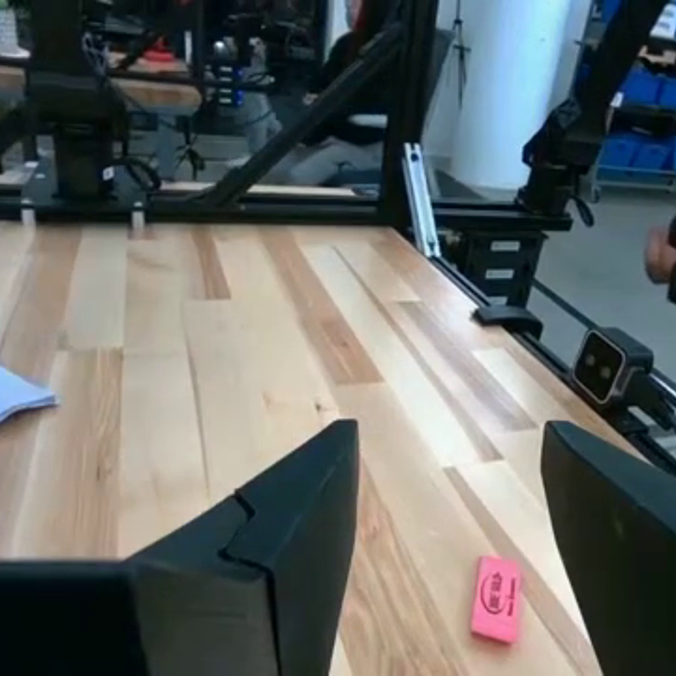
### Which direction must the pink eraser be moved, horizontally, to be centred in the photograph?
left

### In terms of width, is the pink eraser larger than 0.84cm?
yes

